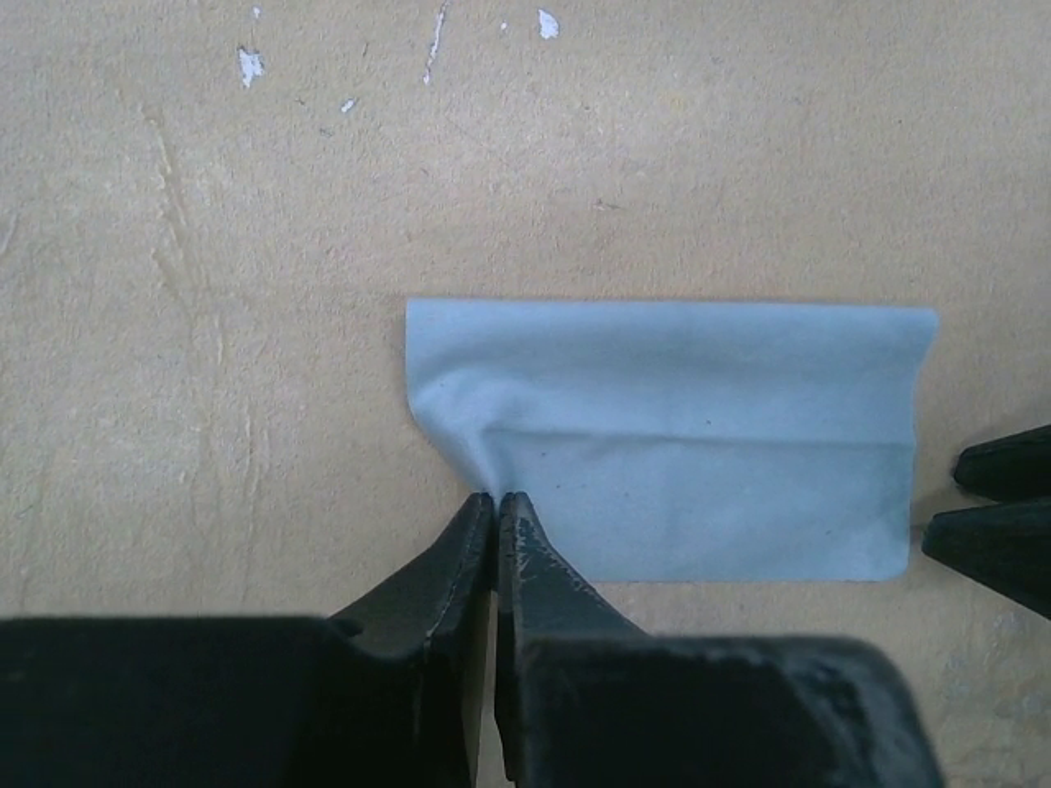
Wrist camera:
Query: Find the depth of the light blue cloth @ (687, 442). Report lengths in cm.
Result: Around 16.4 centimeters
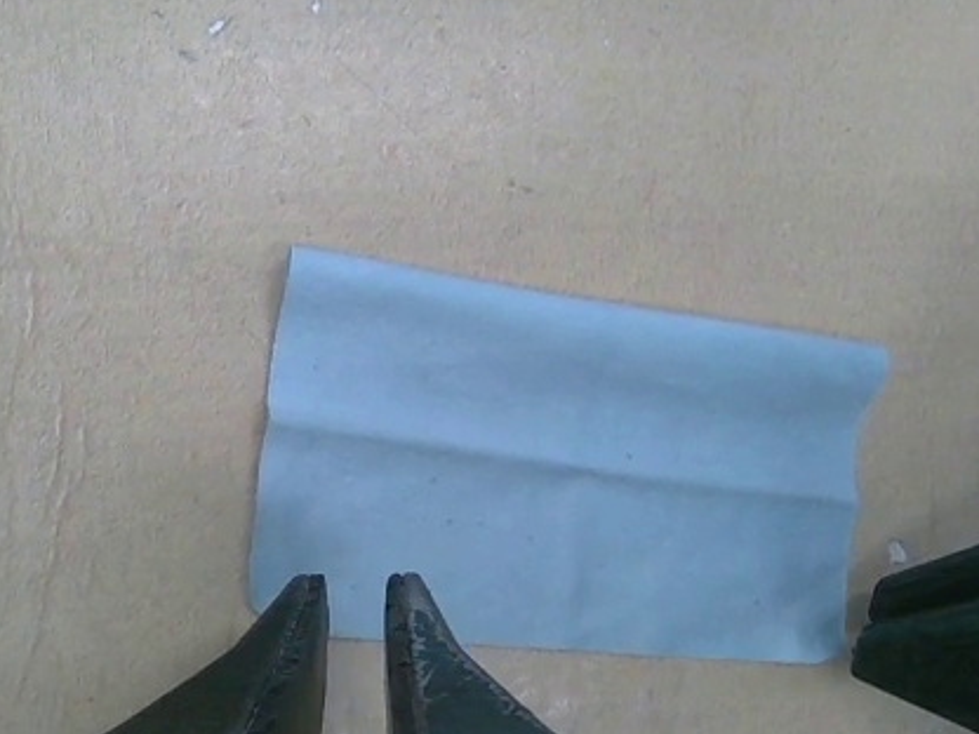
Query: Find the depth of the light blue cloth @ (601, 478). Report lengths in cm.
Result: Around 18.9 centimeters
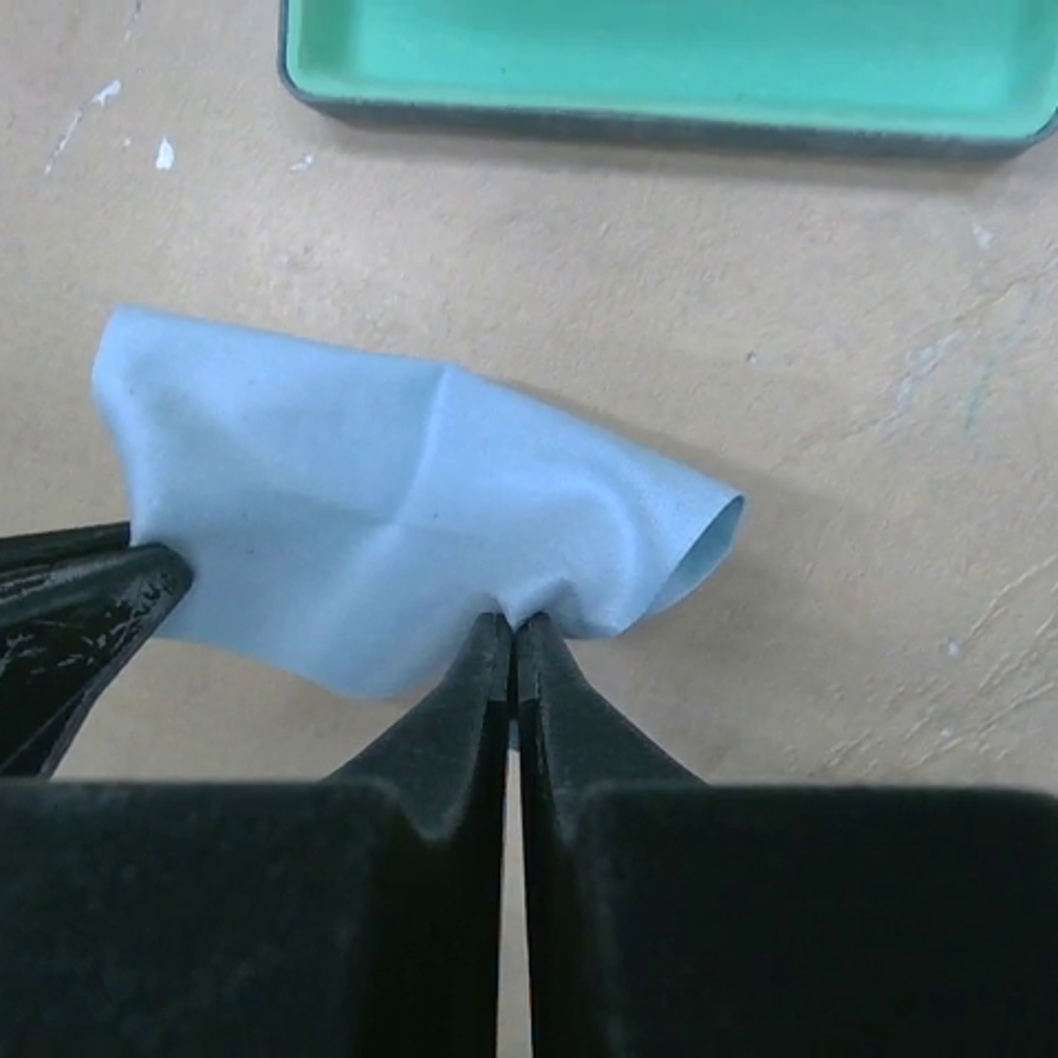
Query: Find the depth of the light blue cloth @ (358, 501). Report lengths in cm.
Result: Around 15.5 centimeters
